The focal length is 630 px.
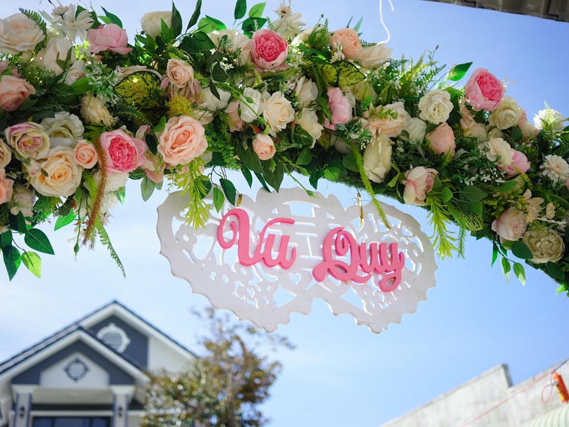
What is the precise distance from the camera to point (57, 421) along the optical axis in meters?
11.6

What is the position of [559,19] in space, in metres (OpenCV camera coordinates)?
(1.18, -0.83, 2.72)

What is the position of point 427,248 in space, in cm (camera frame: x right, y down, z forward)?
(53, 13, 235)

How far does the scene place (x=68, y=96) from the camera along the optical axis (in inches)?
71.1

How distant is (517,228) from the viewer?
7.76ft

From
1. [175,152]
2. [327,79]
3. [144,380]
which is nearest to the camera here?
[175,152]

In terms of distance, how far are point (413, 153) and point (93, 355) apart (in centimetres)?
1062

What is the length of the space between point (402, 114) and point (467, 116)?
0.31 meters

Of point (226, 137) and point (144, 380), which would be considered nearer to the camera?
point (226, 137)

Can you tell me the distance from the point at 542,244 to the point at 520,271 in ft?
0.46

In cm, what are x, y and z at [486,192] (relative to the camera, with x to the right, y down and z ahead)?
(74, -8, 232)

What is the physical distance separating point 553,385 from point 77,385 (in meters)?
8.19

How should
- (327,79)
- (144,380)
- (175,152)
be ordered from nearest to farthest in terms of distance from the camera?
(175,152) < (327,79) < (144,380)

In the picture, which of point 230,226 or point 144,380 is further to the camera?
point 144,380

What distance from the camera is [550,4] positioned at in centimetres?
265

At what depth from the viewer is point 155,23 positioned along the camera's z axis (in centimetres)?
197

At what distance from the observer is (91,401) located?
38.9 ft

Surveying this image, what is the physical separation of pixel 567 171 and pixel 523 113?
0.29 m

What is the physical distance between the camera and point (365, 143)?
2.21 metres

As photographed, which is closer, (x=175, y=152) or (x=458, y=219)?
(x=175, y=152)

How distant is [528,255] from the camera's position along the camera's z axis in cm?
240

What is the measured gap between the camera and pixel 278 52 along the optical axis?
1.99 metres

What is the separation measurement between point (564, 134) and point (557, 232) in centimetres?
44
